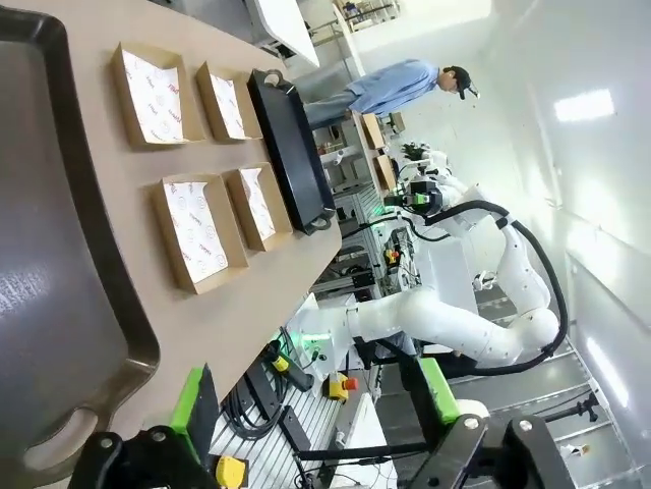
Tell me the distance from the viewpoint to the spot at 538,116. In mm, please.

3247

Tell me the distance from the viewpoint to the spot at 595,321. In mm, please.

3092

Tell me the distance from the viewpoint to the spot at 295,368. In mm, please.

876

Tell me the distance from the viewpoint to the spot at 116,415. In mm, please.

285

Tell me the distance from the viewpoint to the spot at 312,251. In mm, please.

863

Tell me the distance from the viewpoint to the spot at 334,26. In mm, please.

3402

